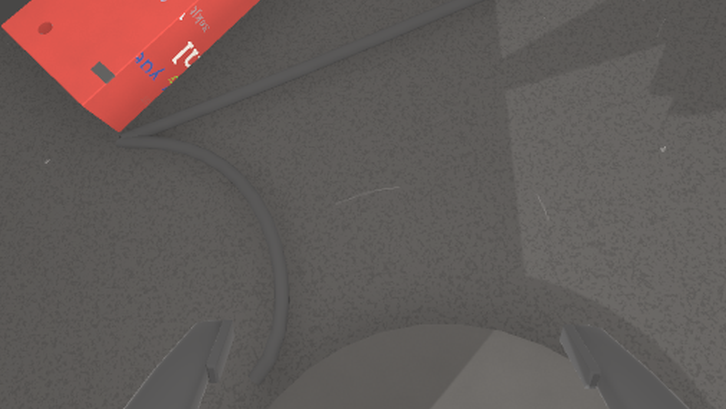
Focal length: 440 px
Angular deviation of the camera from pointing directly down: 16°
